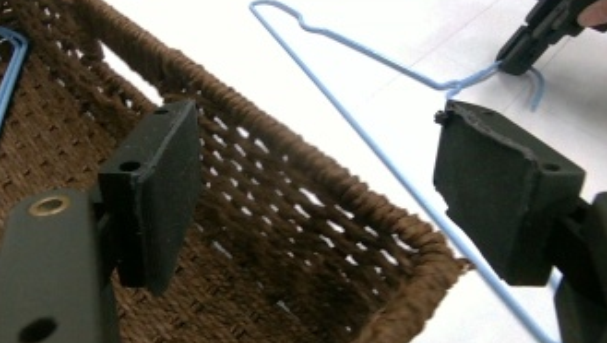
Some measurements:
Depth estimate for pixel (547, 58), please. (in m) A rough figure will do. 0.42 m
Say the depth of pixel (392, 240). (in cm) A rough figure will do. 13 cm
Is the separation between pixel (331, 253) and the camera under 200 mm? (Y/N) Y
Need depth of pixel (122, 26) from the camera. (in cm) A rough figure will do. 19 cm
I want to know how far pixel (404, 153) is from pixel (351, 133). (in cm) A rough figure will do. 4 cm
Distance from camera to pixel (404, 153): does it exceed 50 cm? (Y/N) N
